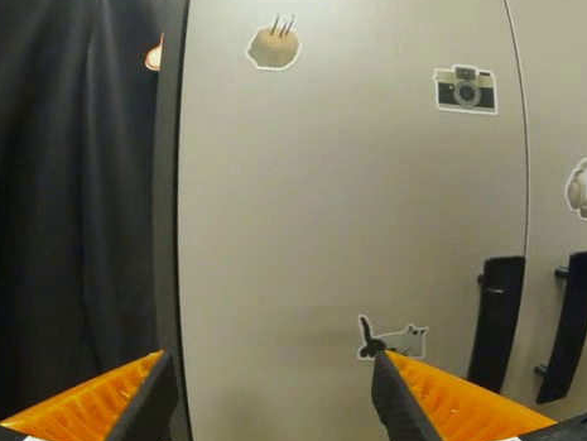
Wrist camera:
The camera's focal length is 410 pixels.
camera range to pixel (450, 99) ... 26 centimetres
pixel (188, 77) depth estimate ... 26 centimetres
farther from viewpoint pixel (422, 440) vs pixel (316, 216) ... pixel (316, 216)
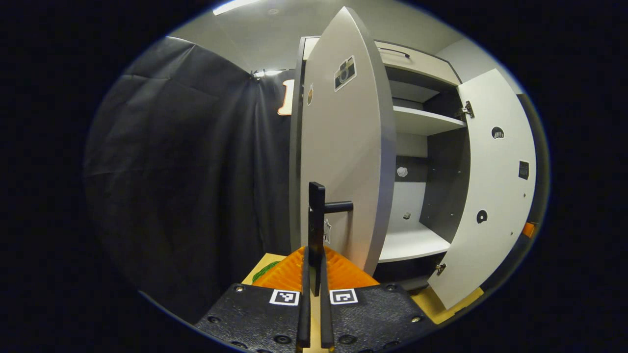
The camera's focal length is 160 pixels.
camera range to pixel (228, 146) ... 69 centimetres
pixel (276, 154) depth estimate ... 86 centimetres
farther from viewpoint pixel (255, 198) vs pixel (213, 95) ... pixel (255, 198)
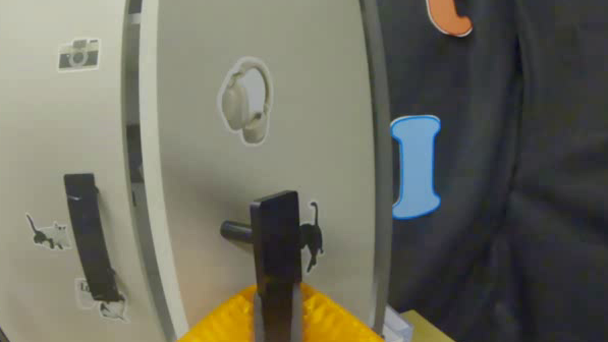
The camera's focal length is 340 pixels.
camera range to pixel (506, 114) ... 92 centimetres
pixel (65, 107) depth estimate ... 25 centimetres
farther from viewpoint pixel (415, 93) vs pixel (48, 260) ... pixel (415, 93)
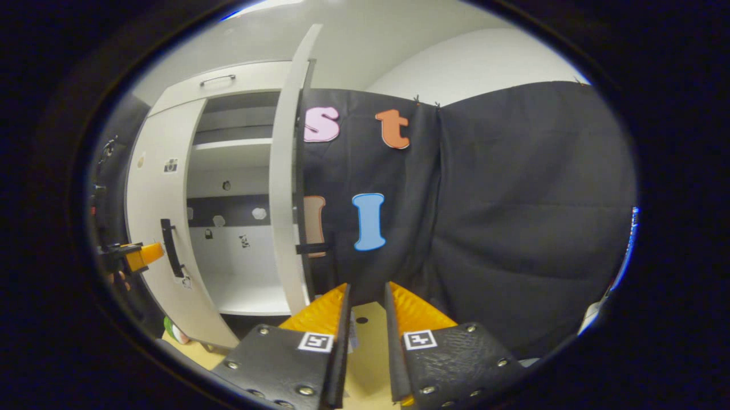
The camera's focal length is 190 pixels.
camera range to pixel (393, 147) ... 94 centimetres
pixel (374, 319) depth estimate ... 76 centimetres
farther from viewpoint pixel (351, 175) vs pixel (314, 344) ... pixel (351, 175)
